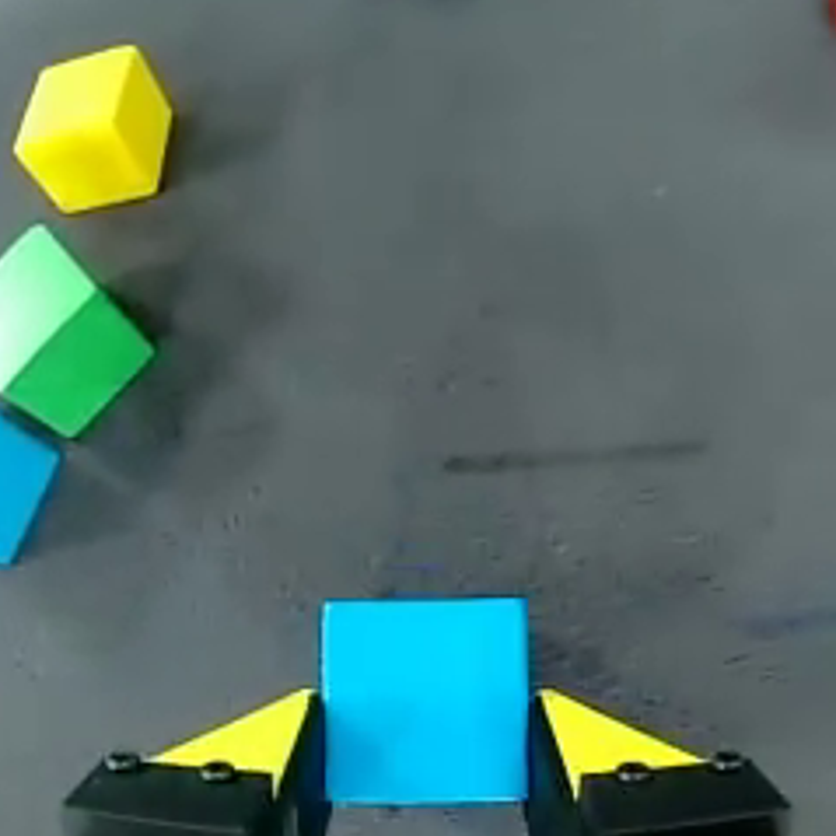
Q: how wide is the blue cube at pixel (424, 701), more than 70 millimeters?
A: No
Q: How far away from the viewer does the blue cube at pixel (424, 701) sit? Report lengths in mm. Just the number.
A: 101
